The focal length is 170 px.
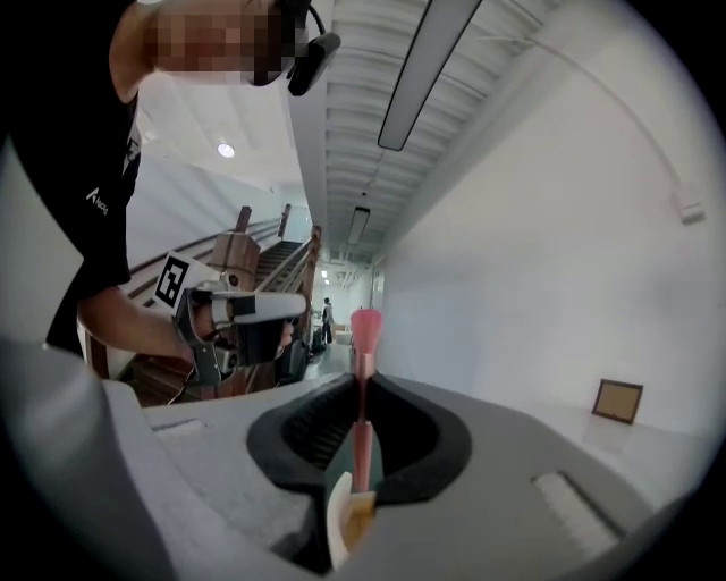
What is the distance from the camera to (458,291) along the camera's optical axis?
1190mm

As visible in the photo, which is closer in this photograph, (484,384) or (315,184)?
(484,384)

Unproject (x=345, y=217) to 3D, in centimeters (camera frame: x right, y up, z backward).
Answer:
(-36.6, 143.8, -325.5)

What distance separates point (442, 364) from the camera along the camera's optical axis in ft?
4.00

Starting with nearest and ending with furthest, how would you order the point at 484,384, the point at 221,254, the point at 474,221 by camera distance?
the point at 221,254 → the point at 484,384 → the point at 474,221

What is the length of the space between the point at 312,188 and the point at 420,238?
161.5 centimetres

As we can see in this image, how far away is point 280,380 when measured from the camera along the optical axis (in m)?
1.73

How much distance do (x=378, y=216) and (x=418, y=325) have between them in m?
2.24

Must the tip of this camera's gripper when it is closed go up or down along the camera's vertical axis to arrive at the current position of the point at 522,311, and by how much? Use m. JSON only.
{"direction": "down", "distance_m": 0.055}

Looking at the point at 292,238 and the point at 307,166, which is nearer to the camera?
the point at 307,166

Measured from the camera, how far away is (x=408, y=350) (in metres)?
1.88

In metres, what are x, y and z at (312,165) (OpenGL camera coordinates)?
(-0.602, 1.461, -1.713)

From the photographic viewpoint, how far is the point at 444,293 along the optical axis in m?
1.38

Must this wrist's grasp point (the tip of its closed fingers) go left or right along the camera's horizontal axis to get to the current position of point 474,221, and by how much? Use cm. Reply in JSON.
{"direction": "right", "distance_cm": 80.7}

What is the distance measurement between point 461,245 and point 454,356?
0.84 meters

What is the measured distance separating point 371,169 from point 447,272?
1.63 meters

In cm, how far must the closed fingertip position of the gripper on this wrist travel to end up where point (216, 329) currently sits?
17.2

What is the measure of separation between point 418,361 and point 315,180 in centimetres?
247.6

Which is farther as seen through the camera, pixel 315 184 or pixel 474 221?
pixel 315 184

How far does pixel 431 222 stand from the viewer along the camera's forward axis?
67.75 inches

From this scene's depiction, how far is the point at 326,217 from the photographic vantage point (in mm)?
2921

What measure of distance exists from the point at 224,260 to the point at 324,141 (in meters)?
1.60

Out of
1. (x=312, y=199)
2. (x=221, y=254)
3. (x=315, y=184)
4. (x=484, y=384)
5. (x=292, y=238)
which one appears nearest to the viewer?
(x=221, y=254)

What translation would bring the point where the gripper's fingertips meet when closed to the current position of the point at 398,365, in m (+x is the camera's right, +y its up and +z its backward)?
(0.455, -0.931, -1.964)

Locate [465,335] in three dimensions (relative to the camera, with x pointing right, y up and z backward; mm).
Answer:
(691, -312, -1044)

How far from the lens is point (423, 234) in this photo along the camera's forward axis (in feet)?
6.23

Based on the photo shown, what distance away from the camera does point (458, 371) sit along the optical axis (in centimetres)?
103.3
